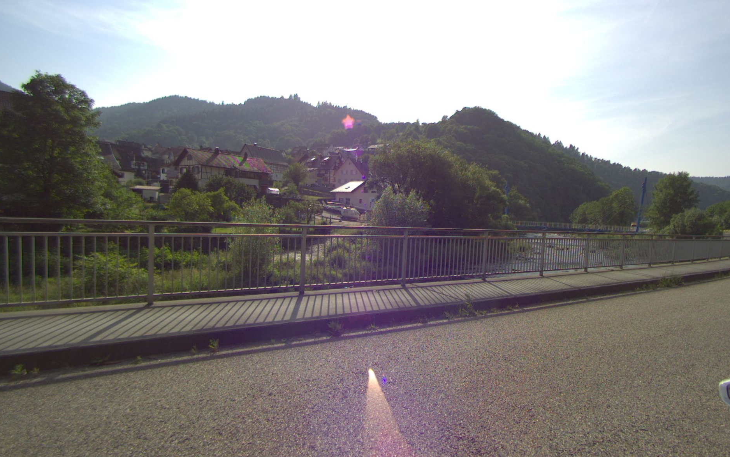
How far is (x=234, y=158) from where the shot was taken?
249 feet

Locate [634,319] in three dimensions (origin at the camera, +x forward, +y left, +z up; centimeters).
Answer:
(627, -444, -143)

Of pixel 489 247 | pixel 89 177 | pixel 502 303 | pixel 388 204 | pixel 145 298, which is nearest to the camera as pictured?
pixel 502 303

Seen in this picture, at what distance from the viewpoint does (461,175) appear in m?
60.2

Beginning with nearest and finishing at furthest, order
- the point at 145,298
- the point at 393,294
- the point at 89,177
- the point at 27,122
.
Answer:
the point at 393,294
the point at 145,298
the point at 27,122
the point at 89,177

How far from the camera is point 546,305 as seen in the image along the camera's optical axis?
726cm

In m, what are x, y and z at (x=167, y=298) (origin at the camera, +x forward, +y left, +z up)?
(24.08, 12.37, -4.20)

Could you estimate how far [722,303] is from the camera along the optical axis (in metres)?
7.97

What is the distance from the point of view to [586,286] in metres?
9.25

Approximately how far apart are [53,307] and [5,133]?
14.8 metres

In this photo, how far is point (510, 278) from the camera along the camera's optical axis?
9.13 m

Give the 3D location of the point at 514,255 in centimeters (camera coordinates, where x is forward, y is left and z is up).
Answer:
(1010, -396, -68)

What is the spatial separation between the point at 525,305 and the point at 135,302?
875 inches

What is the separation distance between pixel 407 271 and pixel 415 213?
34.1 metres

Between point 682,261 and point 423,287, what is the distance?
14.7 m

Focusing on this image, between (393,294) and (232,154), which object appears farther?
(232,154)

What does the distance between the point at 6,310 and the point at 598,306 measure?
2458 cm

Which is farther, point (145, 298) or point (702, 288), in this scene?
point (145, 298)

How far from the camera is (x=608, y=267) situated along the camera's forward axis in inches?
486

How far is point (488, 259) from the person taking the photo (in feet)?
31.2

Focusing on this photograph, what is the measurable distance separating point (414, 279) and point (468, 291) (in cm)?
145

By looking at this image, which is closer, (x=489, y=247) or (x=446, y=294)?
(x=446, y=294)

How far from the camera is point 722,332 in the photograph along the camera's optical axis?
225 inches
